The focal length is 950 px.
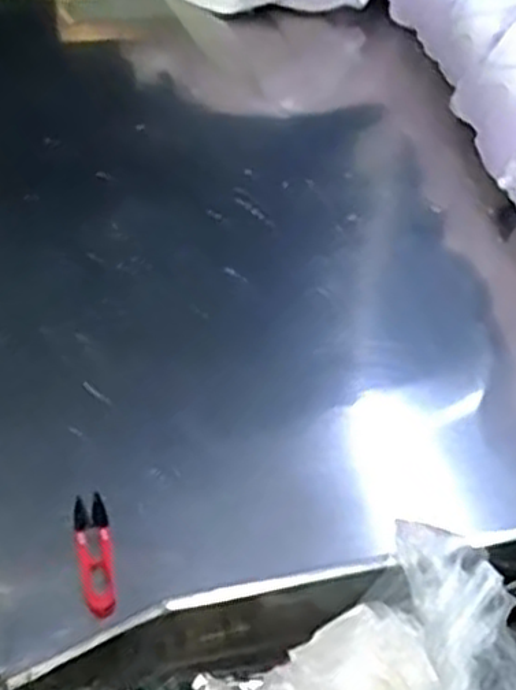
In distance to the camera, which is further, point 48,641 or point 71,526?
point 71,526

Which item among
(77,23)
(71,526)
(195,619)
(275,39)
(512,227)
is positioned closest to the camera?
(195,619)

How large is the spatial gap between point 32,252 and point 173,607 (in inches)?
18.70

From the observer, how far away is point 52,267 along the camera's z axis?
0.902m

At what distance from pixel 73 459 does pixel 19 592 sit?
4.78 inches

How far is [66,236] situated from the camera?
0.935 m

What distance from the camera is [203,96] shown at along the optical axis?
1847 mm

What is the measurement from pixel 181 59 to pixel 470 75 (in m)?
0.883

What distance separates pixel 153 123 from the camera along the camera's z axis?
1116 mm

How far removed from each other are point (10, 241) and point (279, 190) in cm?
28.7

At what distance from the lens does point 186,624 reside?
0.610 meters

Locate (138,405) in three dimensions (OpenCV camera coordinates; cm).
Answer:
(-9.7, 5.0, 78.1)

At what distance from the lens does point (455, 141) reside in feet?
3.737

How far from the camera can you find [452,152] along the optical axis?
1141mm

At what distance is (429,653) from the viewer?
1.607 ft

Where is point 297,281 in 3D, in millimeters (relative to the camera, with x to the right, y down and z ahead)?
(38, -60, 911)

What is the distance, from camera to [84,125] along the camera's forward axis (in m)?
1.089

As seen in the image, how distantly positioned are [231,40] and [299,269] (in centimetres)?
61.8

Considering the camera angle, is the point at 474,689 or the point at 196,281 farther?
the point at 196,281

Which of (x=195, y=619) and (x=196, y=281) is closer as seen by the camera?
(x=195, y=619)

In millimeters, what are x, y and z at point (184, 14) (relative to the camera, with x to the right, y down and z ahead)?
(-107, -484, 1449)

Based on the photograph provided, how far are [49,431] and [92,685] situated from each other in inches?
8.98

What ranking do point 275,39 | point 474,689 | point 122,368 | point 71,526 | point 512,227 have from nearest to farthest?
point 474,689 → point 71,526 → point 122,368 → point 512,227 → point 275,39
